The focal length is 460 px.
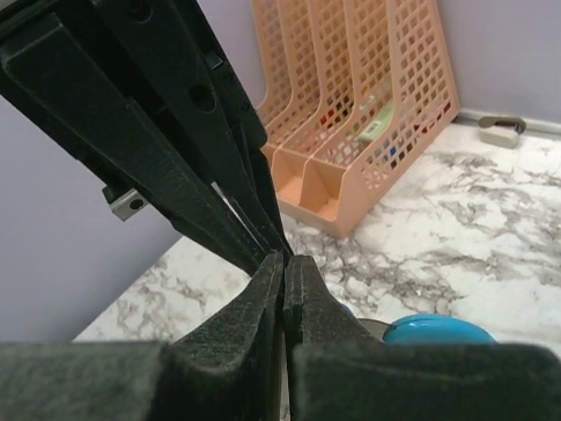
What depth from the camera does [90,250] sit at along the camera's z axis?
31.88 inches

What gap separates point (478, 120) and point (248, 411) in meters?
0.764

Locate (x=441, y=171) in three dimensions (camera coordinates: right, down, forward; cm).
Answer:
(24.5, -5.9, 67.8)

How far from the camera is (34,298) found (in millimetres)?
777

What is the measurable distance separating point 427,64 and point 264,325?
2.214 feet

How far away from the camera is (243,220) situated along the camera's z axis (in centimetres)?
16.4

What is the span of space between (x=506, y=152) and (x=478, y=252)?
0.619 feet

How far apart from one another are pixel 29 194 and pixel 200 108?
2.223 feet

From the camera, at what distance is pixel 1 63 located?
13.3 cm

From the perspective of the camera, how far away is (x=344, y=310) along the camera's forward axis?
9.6 cm

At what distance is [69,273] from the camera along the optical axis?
2.624 feet

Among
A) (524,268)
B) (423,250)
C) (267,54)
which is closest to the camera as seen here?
(524,268)

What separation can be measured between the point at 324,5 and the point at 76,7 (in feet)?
2.153

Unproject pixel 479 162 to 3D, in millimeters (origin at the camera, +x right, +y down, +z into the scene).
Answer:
(295, -71, 655)

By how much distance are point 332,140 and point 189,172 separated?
0.570 meters

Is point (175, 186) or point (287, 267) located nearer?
point (287, 267)

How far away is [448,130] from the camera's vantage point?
0.738m

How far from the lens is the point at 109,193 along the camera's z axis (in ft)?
0.686

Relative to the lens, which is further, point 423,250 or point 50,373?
point 423,250

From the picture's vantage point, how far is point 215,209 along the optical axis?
0.526 ft

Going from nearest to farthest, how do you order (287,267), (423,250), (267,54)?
1. (287,267)
2. (423,250)
3. (267,54)

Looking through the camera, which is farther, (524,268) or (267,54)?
(267,54)

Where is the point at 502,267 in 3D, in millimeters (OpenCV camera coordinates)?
(262, 68, 520)
